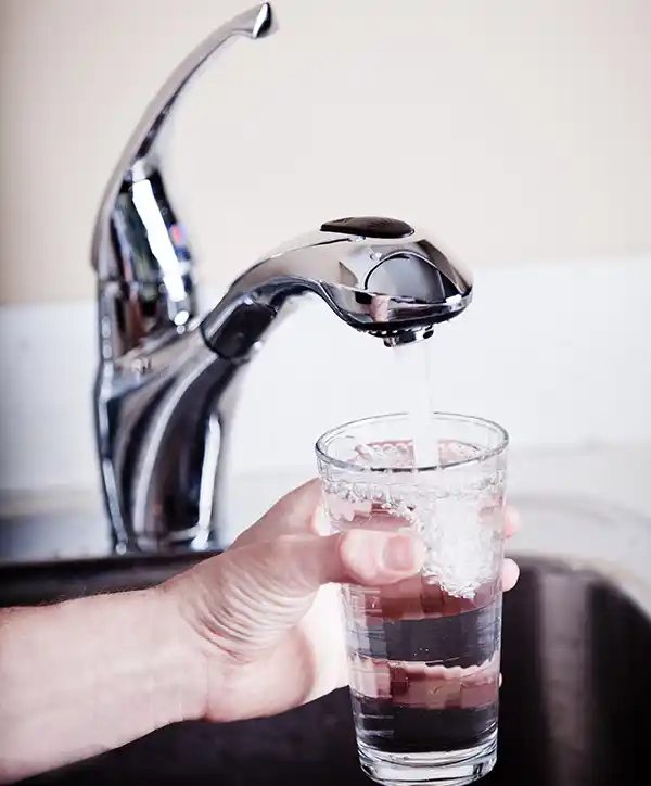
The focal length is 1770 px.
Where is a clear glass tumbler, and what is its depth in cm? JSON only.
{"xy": [431, 608], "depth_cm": 71.5}
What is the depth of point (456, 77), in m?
0.935
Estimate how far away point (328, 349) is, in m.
0.979
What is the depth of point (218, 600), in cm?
80.7
